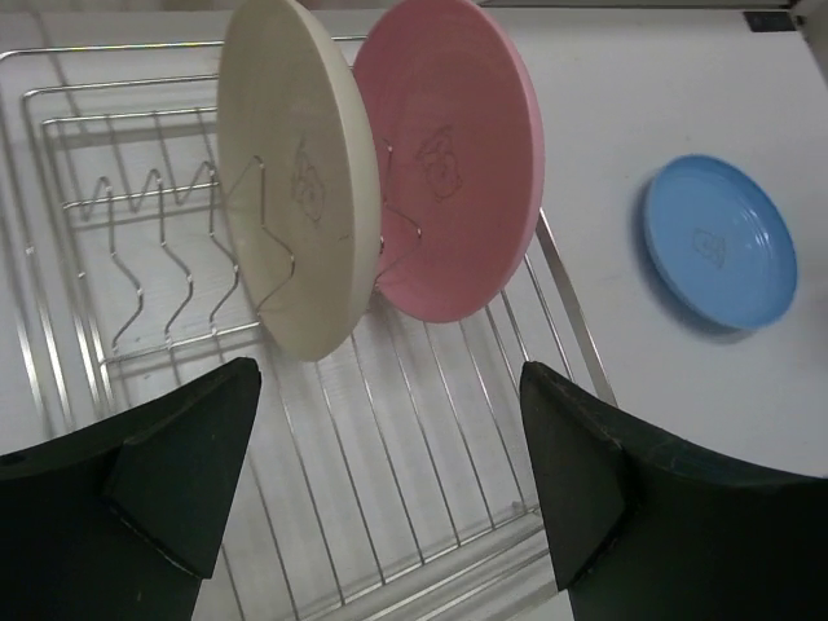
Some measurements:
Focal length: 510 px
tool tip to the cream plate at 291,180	18.0 cm
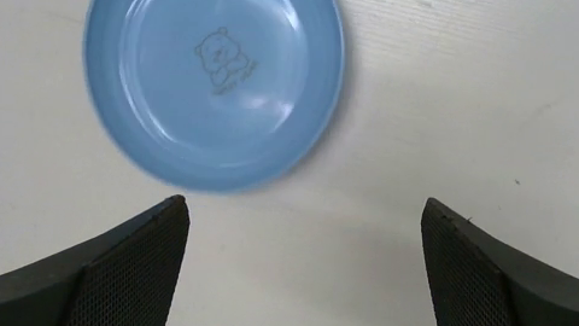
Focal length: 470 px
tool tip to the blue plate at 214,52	24.2 cm
